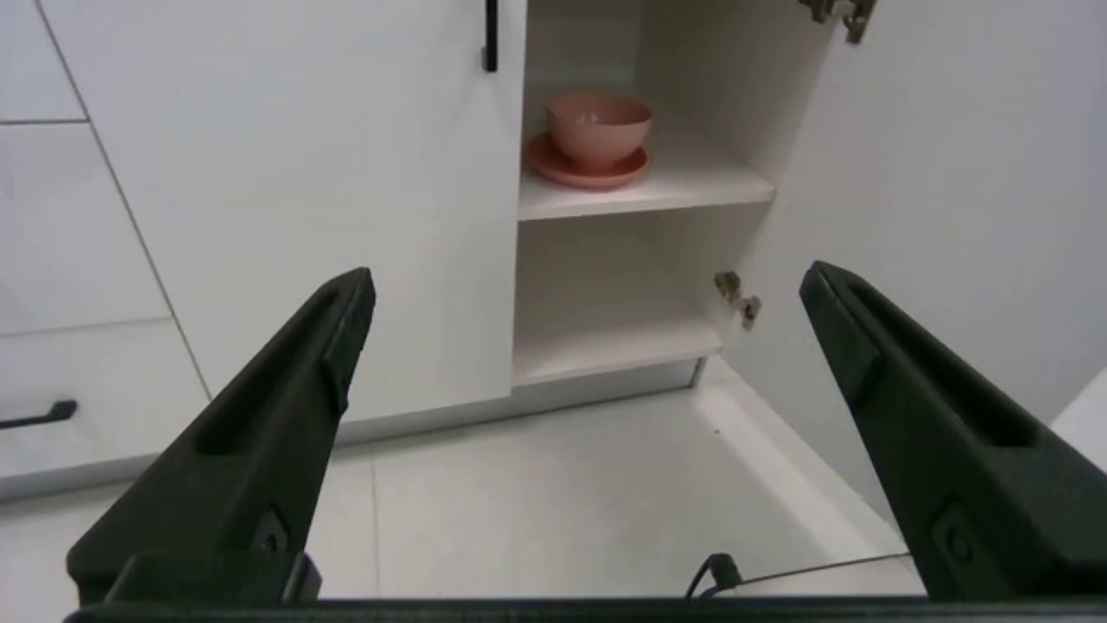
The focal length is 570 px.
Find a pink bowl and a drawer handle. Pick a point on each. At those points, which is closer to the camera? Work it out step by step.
Pink bowl: pixel (601, 139), depth: about 69.6 cm
Drawer handle: pixel (63, 409), depth: about 62.3 cm
Compare the depths: 62.3 < 69.6
Answer: drawer handle
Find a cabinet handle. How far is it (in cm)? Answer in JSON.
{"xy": [490, 54], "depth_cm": 50.4}
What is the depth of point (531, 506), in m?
0.797
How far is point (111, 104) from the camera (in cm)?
46.5
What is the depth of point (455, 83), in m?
0.527
